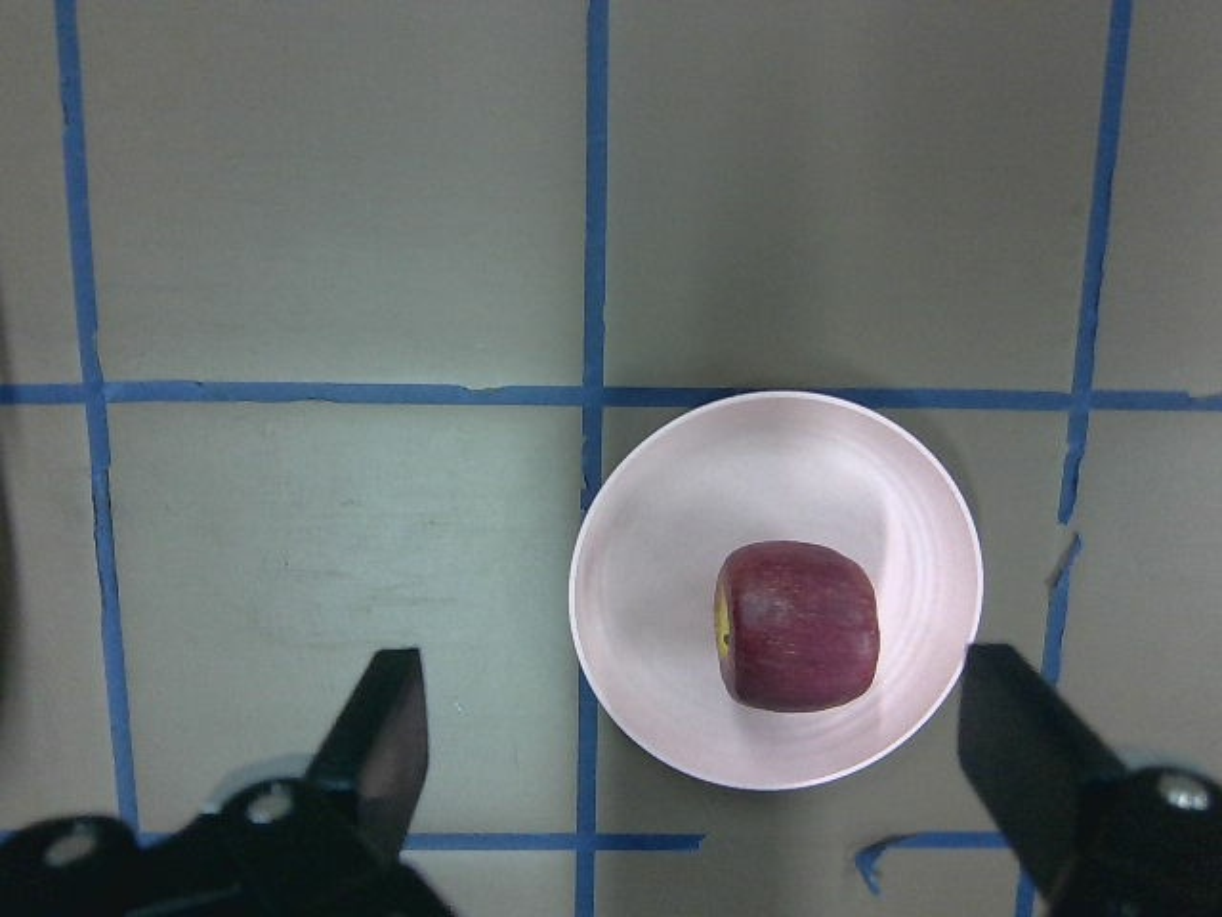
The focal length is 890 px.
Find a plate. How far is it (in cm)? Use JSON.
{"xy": [766, 467], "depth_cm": 43.9}
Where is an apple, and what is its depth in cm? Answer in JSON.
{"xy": [795, 612], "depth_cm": 37.3}
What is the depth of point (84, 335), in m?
0.423
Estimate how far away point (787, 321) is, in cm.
43.1
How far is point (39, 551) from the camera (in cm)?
44.0
